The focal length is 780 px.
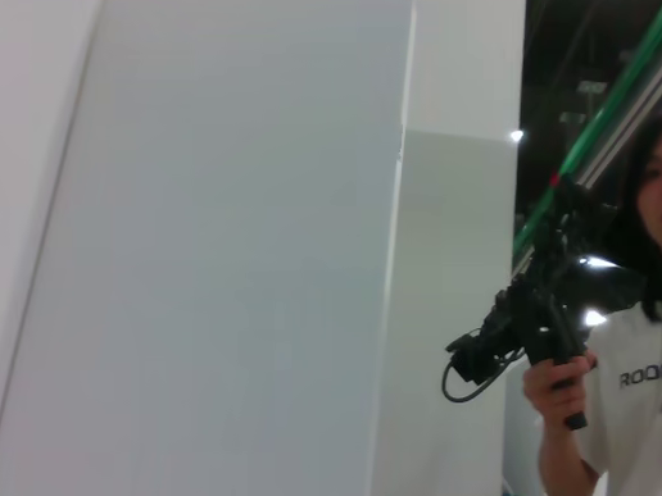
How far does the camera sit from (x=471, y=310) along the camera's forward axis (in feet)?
6.379

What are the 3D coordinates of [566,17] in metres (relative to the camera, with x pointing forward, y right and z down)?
(4.674, 1.393, -1.366)

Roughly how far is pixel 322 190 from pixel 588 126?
13.804ft

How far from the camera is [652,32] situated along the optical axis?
3.877m

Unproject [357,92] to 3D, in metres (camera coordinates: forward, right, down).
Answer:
(0.935, 0.031, -0.185)

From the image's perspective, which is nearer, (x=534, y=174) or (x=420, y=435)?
(x=420, y=435)

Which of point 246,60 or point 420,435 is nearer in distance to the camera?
point 246,60

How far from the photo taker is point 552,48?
4949mm

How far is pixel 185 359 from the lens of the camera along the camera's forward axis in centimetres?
83.9

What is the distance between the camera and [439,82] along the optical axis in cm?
214.6

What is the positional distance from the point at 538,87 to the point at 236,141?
4.757 meters

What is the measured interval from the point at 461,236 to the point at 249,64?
3.808 feet

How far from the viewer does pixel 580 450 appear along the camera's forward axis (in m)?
1.115

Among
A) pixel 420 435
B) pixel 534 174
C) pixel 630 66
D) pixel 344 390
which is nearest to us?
pixel 344 390

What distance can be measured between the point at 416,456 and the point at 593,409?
77.7 cm

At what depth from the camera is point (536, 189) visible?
5.798 m

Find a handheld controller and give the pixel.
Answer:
[543,321]

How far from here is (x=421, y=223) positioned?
2.022m
